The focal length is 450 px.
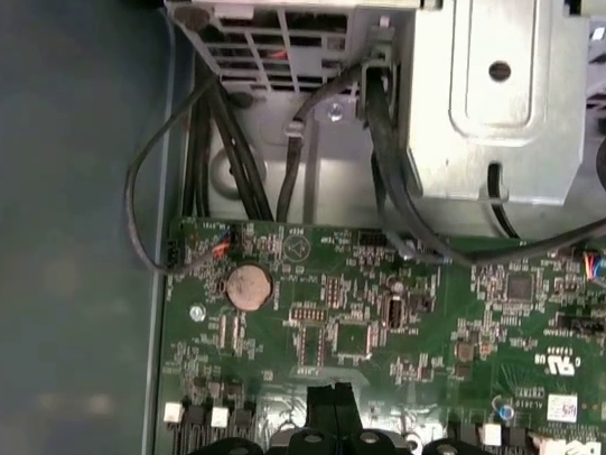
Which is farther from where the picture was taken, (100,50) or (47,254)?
(100,50)

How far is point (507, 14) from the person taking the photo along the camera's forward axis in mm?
121

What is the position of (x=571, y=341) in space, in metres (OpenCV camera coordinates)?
(0.122, 0.051, 0.199)

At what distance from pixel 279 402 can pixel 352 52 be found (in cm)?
15.4

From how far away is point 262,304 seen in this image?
20.3 cm

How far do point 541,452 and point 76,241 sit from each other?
194 mm

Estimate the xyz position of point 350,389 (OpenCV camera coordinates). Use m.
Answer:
(0.016, 0.055, 0.151)

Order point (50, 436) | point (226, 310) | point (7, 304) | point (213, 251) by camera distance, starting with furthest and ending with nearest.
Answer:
point (226, 310)
point (213, 251)
point (50, 436)
point (7, 304)

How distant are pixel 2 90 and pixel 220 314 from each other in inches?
5.19

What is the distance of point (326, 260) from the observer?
0.205 metres

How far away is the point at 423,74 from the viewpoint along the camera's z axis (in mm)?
122

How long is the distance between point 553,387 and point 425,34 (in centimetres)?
16.7

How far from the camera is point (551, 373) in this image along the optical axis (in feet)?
0.654

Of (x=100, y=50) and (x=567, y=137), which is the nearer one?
(x=567, y=137)

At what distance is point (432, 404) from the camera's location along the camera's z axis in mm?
202

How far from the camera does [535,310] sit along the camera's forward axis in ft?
0.656

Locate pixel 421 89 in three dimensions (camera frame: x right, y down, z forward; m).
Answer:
(0.033, -0.038, 0.122)

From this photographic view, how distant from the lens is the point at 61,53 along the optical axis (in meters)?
0.122

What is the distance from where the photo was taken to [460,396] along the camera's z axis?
20.1 centimetres

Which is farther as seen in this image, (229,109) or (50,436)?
(229,109)

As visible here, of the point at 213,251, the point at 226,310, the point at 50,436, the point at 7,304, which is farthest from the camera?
the point at 226,310

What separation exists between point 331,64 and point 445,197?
80 mm
